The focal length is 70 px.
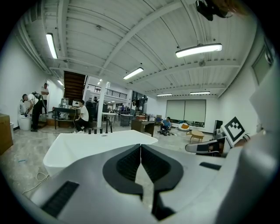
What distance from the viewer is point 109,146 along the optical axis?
76.9cm

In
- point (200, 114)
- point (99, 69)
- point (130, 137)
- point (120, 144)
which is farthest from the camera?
point (200, 114)

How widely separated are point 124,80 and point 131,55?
7.231 feet

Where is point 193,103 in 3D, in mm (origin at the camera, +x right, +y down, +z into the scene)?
(4247, -689, 4380)

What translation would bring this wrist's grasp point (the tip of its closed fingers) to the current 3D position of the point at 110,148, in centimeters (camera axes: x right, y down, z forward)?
(-37.9, 40.8, 62.7)

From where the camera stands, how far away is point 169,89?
4216mm

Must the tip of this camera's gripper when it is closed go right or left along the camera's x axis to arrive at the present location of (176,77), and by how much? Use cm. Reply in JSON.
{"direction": "right", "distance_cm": 183.6}

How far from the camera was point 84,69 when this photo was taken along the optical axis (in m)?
2.393

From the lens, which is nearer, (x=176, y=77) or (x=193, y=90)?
(x=176, y=77)

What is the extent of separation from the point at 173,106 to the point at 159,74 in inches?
136.90

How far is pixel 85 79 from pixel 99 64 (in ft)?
5.773

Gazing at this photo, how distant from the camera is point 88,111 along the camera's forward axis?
2770mm

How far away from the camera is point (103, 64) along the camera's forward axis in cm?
233.2

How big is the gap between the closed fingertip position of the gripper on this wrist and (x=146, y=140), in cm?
107.4

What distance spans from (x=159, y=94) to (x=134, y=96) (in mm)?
2426

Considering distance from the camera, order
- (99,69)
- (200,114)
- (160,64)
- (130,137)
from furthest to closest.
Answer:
(200,114) → (99,69) → (160,64) → (130,137)

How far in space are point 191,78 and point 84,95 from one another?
18.515ft

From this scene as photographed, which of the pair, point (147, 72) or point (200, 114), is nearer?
point (147, 72)

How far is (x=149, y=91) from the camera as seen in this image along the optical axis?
518.5cm

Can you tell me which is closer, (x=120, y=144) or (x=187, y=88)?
(x=120, y=144)

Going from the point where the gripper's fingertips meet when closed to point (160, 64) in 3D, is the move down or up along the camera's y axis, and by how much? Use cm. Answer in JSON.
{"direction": "up", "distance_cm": 188.4}

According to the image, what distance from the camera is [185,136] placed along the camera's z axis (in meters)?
3.090

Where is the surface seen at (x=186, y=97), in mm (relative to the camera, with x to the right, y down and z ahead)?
(3795, -1124, 4620)

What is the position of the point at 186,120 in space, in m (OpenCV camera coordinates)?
(3.835, 0.754, 4.701)

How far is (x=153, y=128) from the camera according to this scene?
256.6cm

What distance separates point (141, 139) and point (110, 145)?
55.0cm

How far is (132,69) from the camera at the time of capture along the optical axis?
276.8 cm
